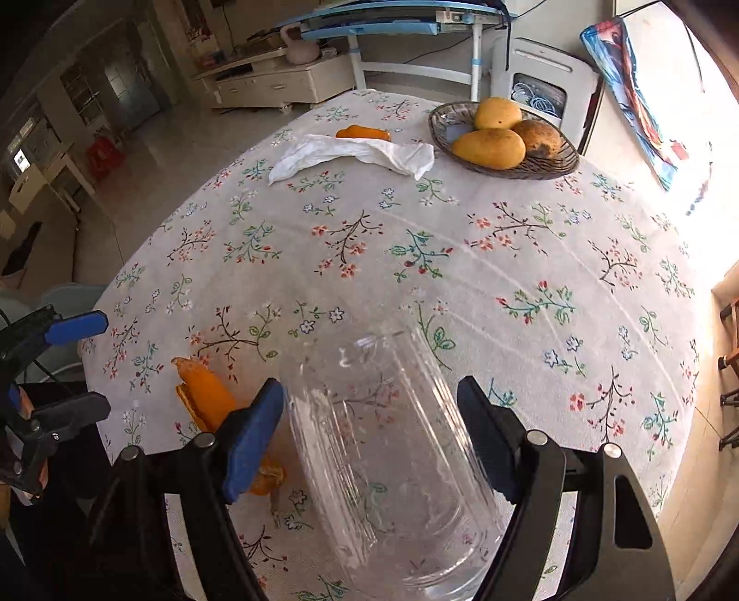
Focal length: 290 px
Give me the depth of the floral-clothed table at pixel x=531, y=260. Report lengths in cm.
15.9 cm
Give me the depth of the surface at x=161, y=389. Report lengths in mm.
150 mm
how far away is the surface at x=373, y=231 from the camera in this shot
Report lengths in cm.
18.6 cm
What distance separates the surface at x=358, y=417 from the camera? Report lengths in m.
0.132 m
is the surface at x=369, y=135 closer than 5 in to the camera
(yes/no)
no
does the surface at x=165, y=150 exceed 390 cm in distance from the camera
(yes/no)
no
